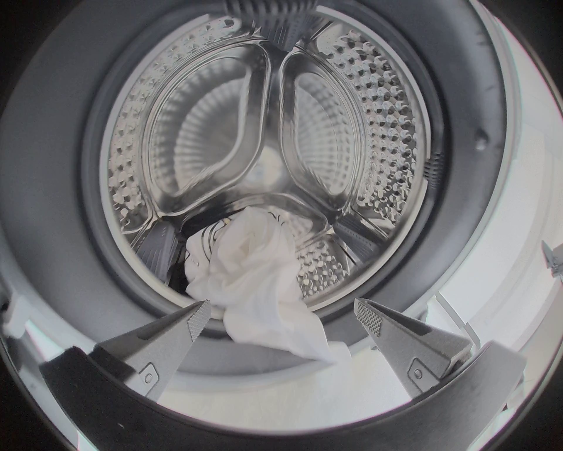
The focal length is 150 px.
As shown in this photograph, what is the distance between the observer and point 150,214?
0.806ft

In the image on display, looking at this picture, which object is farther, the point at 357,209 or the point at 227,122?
the point at 357,209

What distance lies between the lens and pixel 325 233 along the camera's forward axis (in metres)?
0.399

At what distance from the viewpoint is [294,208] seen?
13.09 inches

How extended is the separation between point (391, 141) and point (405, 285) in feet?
0.802

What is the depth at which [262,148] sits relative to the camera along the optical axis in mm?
245

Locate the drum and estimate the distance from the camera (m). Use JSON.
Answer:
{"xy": [205, 129], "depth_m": 0.220}

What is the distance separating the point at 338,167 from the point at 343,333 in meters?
0.326

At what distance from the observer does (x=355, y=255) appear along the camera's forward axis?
30.6 centimetres

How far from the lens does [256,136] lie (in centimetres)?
23.0

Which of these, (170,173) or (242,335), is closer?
(242,335)

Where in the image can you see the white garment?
(247, 270)

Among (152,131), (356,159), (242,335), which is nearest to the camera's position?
(242,335)

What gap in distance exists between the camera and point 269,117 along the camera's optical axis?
8.74 inches

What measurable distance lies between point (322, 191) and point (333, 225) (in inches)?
3.81

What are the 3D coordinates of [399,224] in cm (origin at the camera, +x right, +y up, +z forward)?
(16.2, 0.1, 17.6)

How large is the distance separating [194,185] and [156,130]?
0.127m

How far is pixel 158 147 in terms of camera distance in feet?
0.695

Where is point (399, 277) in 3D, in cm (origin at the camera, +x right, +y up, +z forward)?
(15.3, -6.7, 16.1)
